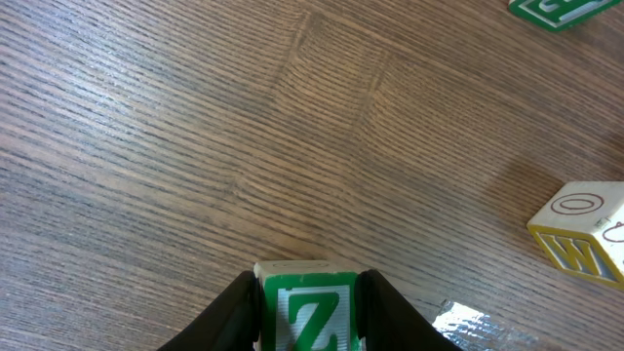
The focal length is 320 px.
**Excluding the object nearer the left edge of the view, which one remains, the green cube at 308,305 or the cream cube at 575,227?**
The cream cube

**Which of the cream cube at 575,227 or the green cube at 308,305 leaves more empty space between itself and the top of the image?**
The green cube

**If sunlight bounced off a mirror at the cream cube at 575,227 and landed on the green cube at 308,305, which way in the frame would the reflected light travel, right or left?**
Left

